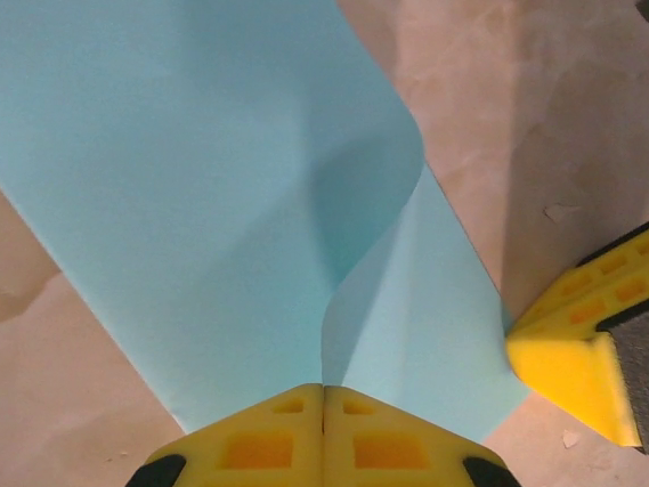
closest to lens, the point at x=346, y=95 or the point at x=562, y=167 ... the point at x=346, y=95
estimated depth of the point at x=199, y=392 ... 11 cm
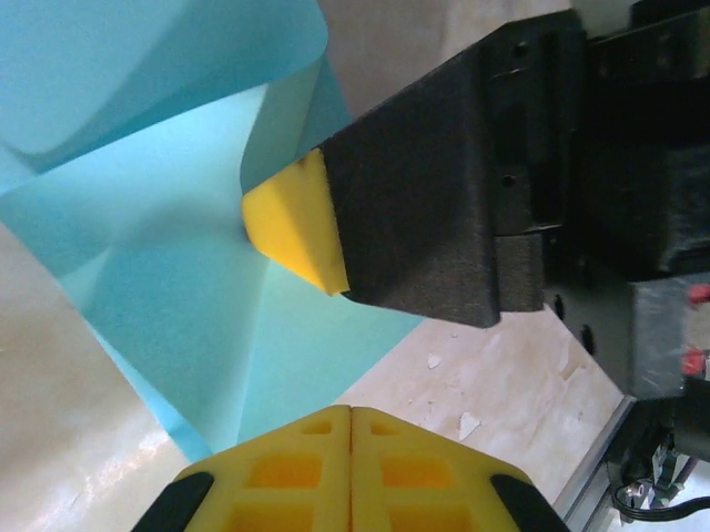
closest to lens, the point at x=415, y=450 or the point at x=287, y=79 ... the point at x=415, y=450
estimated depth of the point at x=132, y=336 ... 11 cm
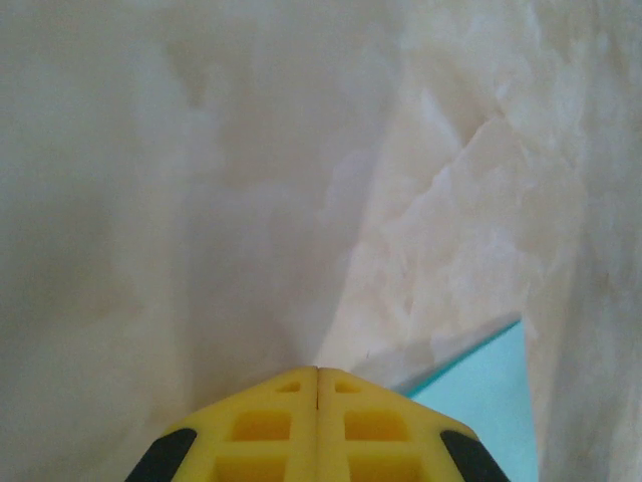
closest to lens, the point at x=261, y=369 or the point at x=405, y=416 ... the point at x=405, y=416
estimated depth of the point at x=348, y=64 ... 11 cm
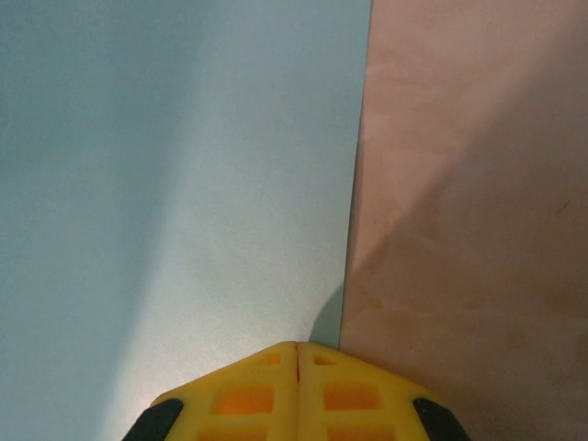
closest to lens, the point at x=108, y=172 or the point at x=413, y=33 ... the point at x=413, y=33
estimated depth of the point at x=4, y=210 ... 15 cm
